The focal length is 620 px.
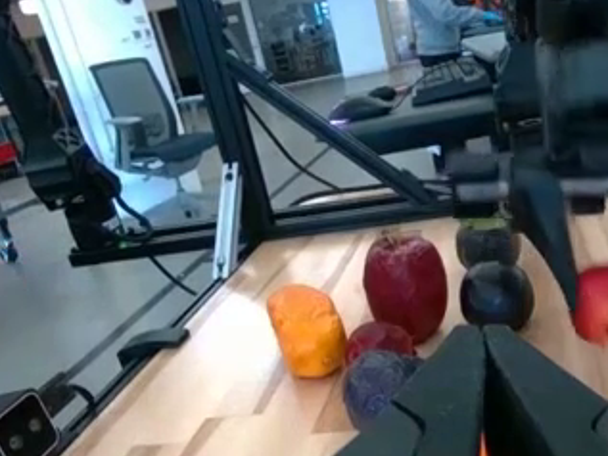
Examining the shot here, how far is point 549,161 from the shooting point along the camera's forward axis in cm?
35.3

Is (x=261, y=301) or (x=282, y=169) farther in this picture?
(x=282, y=169)

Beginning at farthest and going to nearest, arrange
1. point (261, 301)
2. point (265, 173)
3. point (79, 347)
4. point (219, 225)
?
point (79, 347) → point (265, 173) → point (219, 225) → point (261, 301)

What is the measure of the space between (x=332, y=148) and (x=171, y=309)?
261 mm

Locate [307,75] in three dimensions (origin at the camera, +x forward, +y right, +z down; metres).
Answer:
(4.442, 0.045, -1.052)

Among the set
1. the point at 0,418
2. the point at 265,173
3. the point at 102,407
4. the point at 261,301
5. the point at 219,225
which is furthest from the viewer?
the point at 265,173

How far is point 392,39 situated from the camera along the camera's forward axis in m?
4.30

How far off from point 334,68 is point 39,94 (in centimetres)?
378.1

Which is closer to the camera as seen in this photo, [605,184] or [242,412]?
[605,184]

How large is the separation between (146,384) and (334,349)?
0.563ft

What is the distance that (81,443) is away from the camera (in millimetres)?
474

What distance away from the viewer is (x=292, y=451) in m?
0.39

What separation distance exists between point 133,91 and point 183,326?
309.2cm

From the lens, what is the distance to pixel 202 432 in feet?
1.45

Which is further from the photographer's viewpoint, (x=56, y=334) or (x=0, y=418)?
(x=56, y=334)

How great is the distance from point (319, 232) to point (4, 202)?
357.1 cm

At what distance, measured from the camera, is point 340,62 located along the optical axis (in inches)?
172.61

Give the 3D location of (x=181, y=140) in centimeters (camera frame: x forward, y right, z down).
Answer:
(353.3, -62.8, -46.0)

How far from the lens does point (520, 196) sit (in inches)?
13.87

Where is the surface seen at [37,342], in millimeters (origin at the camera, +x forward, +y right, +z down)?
(2678, -1021, 451)

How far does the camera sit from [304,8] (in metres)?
4.33

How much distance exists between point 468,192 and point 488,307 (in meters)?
0.10

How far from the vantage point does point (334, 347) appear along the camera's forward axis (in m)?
0.45
